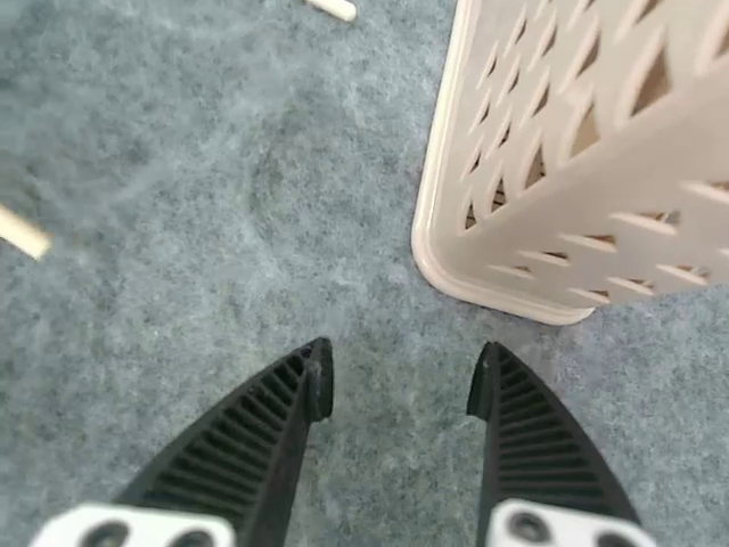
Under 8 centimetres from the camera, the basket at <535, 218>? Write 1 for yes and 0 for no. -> 0
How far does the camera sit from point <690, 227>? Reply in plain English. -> The camera depth at point <690, 227> is 10.0 centimetres.
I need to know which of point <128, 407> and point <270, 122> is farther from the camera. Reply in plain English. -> In terms of distance to the camera, between point <128, 407> and point <270, 122> the larger belongs to point <270, 122>.
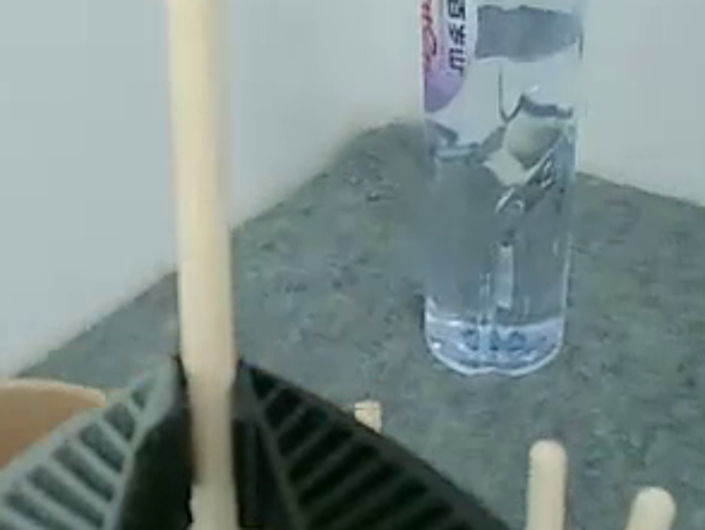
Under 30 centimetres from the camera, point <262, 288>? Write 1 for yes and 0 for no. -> 0
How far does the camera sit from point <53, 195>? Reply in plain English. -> The camera depth at point <53, 195> is 48.2 centimetres.
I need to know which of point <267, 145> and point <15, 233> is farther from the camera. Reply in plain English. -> In terms of distance to the camera, between point <267, 145> and point <15, 233> the larger belongs to point <267, 145>.
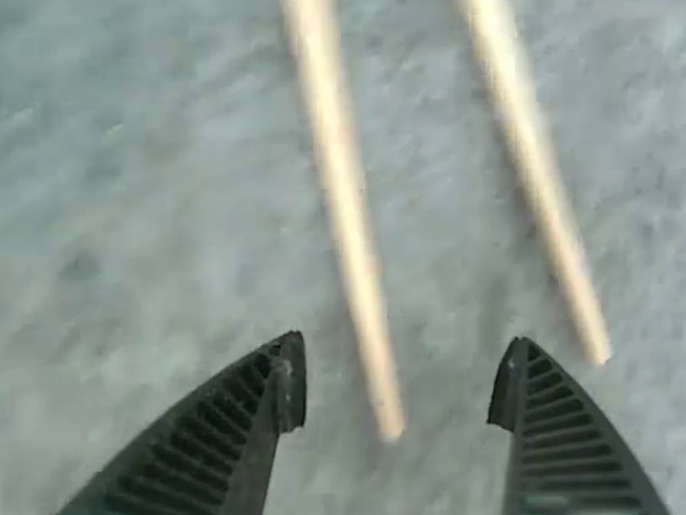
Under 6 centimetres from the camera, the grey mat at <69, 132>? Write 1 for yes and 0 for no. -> 0
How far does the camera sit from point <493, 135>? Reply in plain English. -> The camera depth at point <493, 135> is 14.1 centimetres.
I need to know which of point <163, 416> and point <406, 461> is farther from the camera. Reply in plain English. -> In terms of distance to the camera, between point <163, 416> and point <406, 461> the larger belongs to point <406, 461>.
